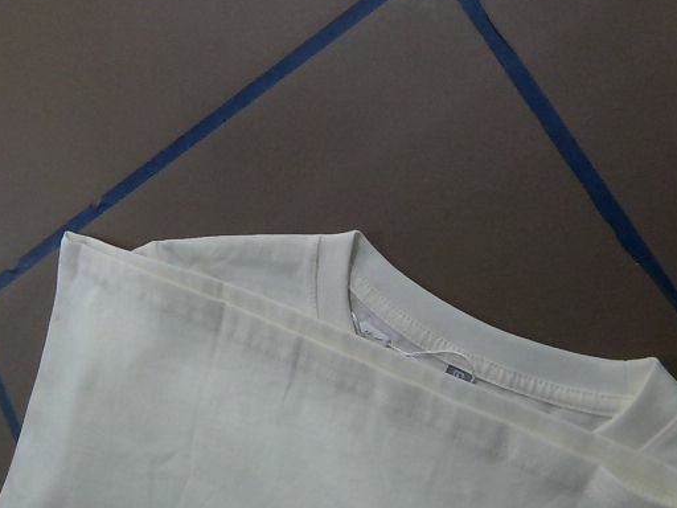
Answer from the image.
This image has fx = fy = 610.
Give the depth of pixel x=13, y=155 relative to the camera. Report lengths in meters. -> 0.423 meters
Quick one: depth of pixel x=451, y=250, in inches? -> 13.1 inches
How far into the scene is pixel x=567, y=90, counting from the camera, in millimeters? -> 318 millimeters
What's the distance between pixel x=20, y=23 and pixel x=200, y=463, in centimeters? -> 32.4 centimeters
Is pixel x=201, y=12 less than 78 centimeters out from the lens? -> yes
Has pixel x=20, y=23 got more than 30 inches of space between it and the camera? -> no
